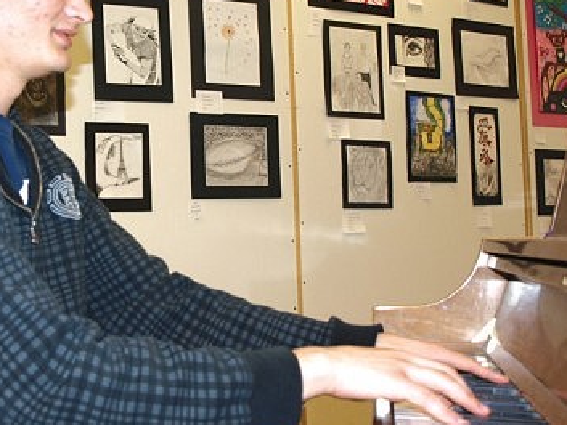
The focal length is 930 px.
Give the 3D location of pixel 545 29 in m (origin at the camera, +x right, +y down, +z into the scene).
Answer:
(1.38, -0.98, 5.07)

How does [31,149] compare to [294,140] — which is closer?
[31,149]

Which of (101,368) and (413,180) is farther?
(413,180)

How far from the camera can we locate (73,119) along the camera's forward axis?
10.8ft

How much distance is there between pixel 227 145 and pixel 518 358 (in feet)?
7.42

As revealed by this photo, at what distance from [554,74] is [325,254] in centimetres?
192

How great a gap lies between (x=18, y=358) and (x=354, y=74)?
334 cm

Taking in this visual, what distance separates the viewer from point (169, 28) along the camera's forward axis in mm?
3524

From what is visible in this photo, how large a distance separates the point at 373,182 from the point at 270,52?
2.56 feet

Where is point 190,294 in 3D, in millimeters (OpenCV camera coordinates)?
(-164, 143, 1629)

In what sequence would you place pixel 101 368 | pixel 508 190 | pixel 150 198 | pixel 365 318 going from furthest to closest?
pixel 508 190
pixel 365 318
pixel 150 198
pixel 101 368

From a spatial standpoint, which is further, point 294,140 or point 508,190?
point 508,190

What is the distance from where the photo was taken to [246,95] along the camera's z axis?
3.74 meters

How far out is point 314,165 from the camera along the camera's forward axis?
3963mm

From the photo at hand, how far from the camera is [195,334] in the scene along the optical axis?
160cm

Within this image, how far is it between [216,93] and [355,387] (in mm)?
2721

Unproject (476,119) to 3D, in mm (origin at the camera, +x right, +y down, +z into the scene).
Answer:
(938, -460, 4671)

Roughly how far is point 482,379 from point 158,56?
2.34 m

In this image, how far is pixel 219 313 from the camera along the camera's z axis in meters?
1.60

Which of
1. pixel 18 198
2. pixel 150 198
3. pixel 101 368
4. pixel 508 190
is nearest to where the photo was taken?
pixel 101 368

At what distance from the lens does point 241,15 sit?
373cm

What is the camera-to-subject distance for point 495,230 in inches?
188

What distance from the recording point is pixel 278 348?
102 cm
